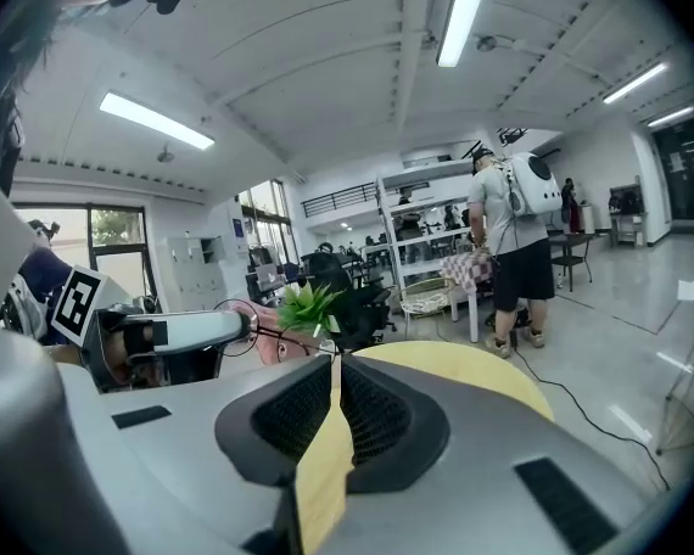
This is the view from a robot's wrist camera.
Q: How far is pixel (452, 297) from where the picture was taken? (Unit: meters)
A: 1.938 m
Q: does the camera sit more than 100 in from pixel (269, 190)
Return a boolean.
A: True
